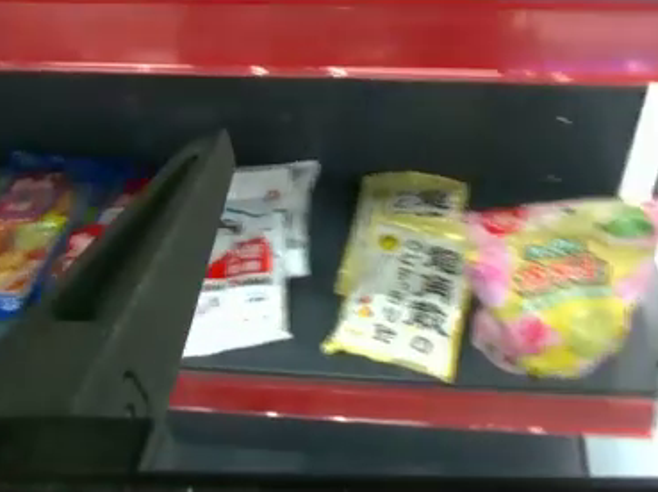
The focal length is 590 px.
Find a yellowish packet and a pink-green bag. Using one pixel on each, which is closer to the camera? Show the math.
Yellowish packet: pixel (412, 278), depth ≈ 64.8 cm
Pink-green bag: pixel (566, 287), depth ≈ 52.6 cm
Compare the depths: 52.6 < 64.8
Closer: pink-green bag
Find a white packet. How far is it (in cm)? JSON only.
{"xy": [252, 252], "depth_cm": 65.5}
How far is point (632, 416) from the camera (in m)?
0.580
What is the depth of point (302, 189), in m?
0.738
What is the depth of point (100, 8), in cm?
29.5
